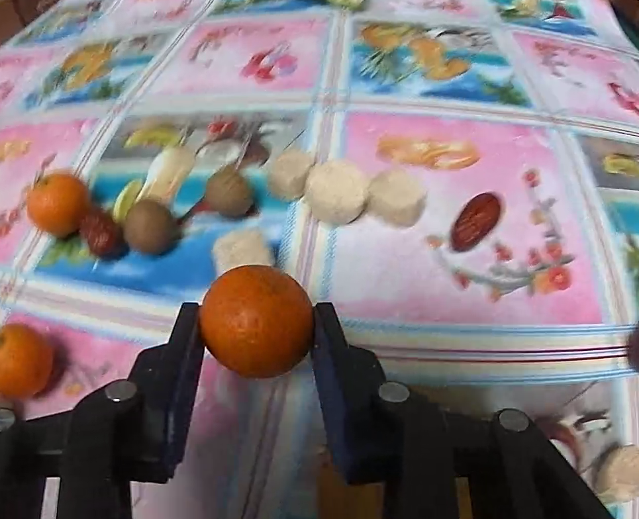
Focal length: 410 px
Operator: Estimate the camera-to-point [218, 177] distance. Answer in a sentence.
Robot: Along the camera's viewing axis, point [218, 177] is 17.4cm out.
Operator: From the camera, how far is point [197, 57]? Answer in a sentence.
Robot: Measured from the camera, point [197, 57] is 28.4cm away.
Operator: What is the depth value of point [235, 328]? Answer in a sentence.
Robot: The distance from the camera to point [235, 328] is 10.4cm.
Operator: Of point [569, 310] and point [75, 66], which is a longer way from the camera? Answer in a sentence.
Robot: Of the pair point [569, 310] and point [75, 66], the one farther out is point [75, 66].
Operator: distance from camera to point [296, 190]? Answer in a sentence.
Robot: The estimated depth of point [296, 190] from the camera is 18.3cm.
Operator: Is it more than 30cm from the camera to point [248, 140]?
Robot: No
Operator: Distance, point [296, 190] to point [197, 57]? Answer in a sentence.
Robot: The vector from point [296, 190] to point [197, 57] has a length of 18.3cm.
